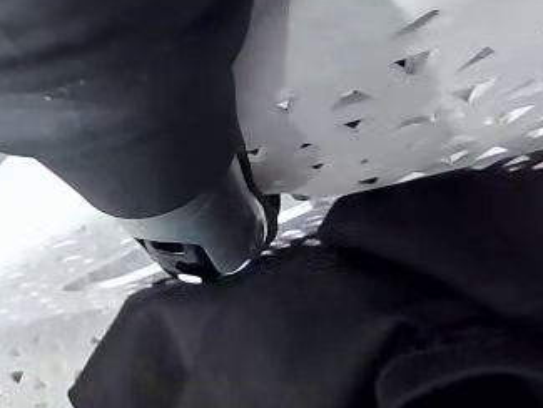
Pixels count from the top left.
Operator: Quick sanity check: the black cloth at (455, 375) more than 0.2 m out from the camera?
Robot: no
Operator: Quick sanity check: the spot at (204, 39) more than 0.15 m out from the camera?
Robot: no
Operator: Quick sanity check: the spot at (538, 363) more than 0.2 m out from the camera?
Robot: no
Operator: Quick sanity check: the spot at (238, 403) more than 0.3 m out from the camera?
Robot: no
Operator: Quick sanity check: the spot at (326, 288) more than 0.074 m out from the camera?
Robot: yes
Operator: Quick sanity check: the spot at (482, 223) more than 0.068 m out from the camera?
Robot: yes
